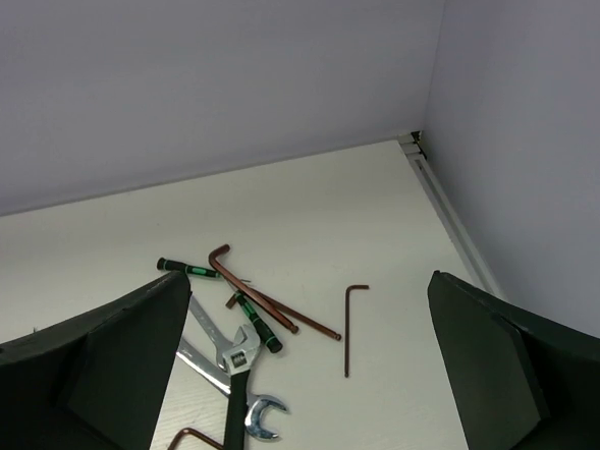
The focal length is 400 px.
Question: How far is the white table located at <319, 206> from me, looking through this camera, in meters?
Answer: 0.647 m

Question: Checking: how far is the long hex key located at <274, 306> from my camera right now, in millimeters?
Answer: 534 mm

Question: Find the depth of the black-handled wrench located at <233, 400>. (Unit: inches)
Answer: 18.2 in

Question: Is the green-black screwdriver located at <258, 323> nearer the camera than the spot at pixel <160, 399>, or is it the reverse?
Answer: the spot at pixel <160, 399>

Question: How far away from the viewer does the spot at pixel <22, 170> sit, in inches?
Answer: 25.8 in

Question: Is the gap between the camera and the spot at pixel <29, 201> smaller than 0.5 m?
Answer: no

